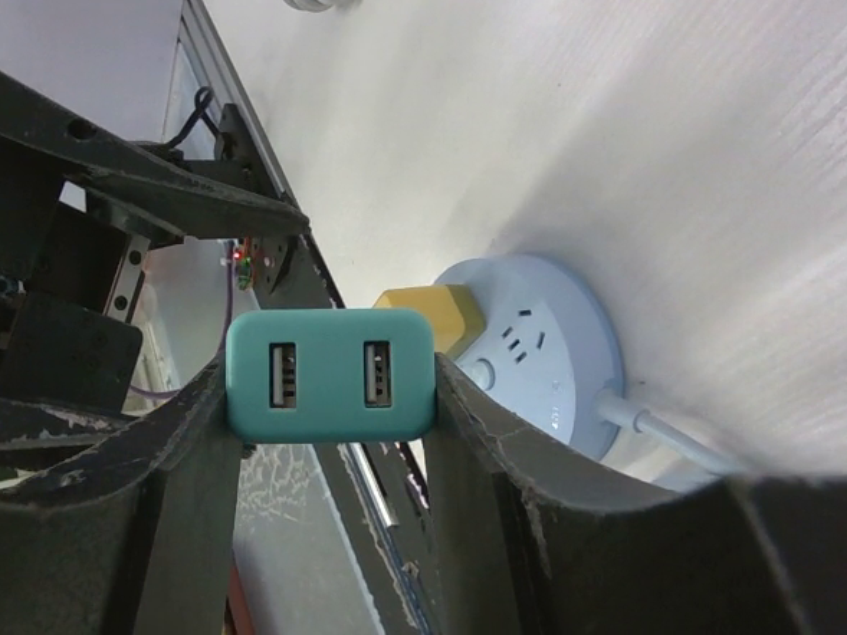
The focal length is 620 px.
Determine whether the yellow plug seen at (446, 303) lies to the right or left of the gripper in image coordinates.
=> Right.
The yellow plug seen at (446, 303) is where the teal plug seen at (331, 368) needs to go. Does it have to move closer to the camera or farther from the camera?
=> Farther.
